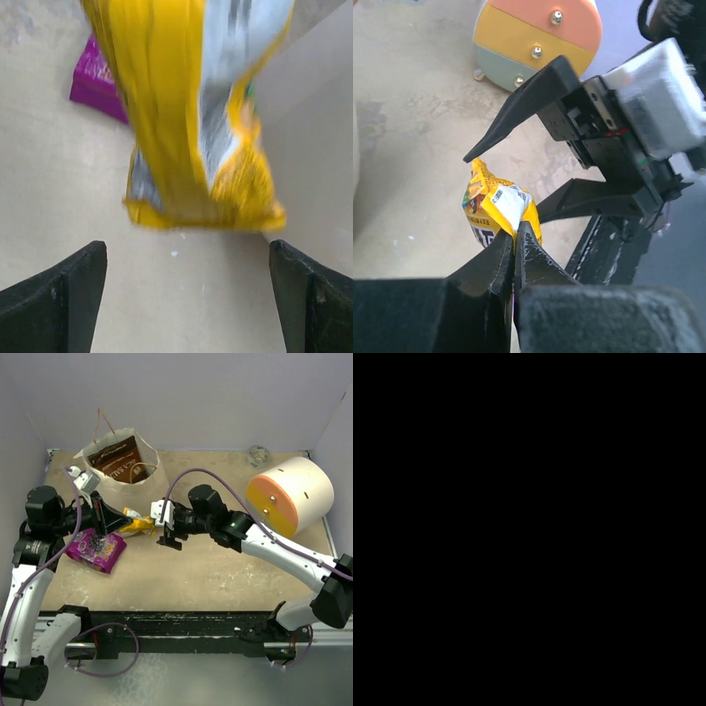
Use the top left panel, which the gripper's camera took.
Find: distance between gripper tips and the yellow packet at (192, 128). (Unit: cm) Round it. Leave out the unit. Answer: 7
